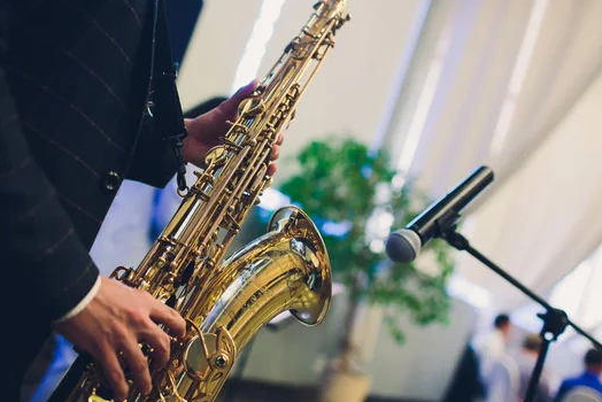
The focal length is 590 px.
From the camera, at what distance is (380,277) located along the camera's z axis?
4.53 meters

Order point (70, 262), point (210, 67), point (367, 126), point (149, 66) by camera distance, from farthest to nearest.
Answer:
point (367, 126), point (210, 67), point (149, 66), point (70, 262)

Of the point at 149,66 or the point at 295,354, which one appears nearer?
the point at 149,66

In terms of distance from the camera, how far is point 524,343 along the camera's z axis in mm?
4809

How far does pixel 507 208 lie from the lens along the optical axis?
5825 millimetres

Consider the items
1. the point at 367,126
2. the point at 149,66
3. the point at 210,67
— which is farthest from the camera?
the point at 367,126

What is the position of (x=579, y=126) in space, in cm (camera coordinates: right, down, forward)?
(267, -71, 567)

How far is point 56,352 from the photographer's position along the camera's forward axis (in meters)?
3.18

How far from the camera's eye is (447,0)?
217 inches

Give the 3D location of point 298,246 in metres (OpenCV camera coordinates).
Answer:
(-0.01, 0.13, 1.72)

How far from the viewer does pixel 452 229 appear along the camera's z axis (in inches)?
68.4

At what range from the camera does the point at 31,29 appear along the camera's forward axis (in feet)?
3.35

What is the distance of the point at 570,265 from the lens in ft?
18.3

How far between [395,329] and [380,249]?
0.66 metres

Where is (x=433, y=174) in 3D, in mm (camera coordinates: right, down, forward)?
(1262, -257, 5630)

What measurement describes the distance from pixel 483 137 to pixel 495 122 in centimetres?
18

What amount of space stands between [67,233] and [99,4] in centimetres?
42

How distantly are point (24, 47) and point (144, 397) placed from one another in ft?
2.55

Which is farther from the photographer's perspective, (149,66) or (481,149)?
(481,149)

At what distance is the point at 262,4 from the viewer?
4.34 metres

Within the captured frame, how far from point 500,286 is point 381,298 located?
6.48 feet

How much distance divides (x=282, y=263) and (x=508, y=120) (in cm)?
438

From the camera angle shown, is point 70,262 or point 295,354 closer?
point 70,262
